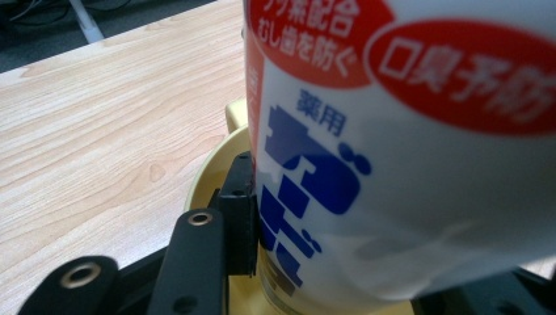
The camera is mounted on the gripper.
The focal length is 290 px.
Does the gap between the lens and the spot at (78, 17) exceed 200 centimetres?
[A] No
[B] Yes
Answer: [A] No
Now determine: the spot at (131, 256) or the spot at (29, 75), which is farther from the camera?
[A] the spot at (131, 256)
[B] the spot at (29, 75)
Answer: [B] the spot at (29, 75)
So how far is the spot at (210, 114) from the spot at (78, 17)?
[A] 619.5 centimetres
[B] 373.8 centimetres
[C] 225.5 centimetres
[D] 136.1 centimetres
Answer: [D] 136.1 centimetres
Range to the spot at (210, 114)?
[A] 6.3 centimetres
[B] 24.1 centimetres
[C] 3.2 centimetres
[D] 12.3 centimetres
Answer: [B] 24.1 centimetres
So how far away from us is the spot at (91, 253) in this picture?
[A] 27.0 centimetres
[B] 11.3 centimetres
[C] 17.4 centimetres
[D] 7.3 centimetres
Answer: [C] 17.4 centimetres
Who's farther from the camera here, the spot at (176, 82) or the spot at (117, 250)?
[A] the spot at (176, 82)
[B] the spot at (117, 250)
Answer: [A] the spot at (176, 82)
